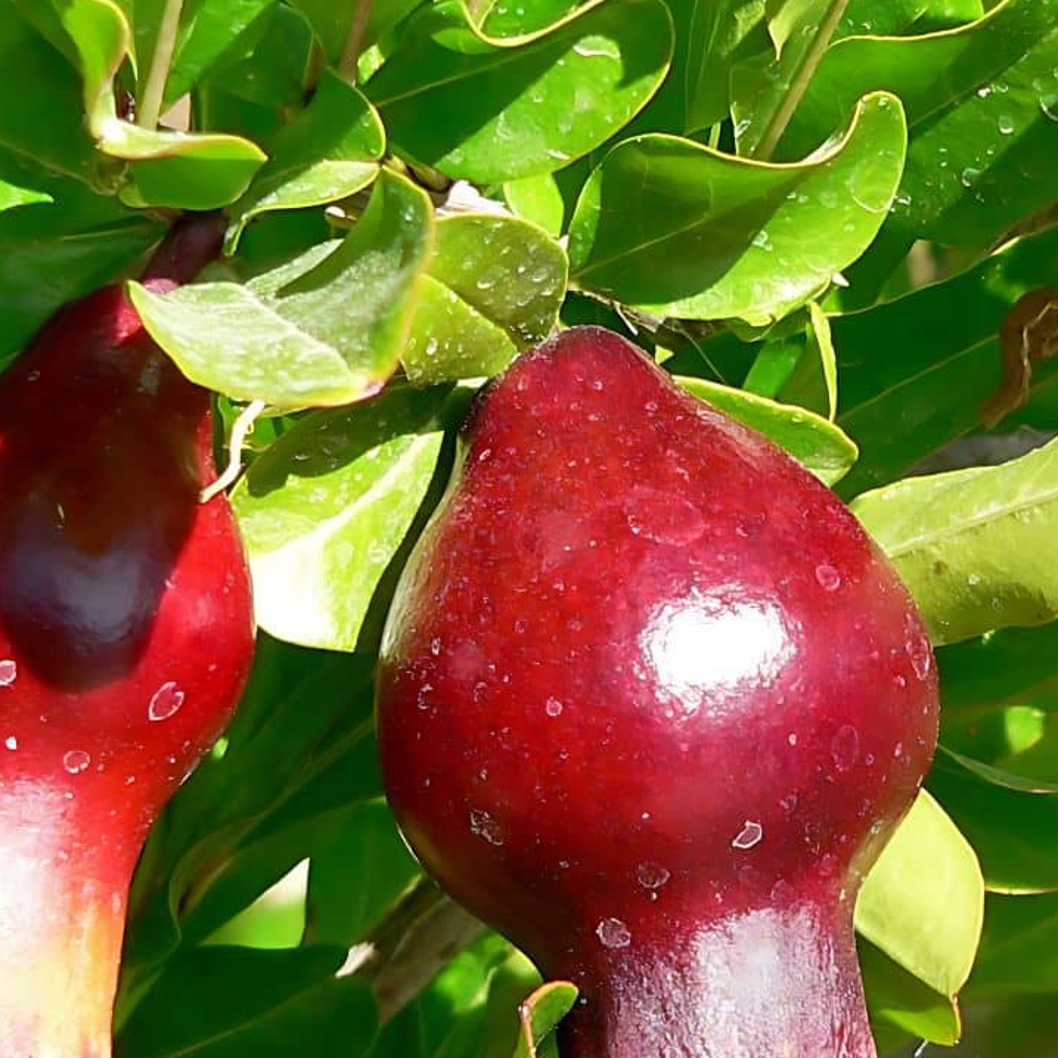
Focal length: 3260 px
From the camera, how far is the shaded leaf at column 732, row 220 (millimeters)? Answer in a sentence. The camera is 199 mm from the shaded leaf at column 732, row 220.
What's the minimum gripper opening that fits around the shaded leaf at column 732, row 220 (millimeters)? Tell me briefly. 11 mm, roughly.
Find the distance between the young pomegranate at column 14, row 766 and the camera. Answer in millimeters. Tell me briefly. Maybe 185 mm.
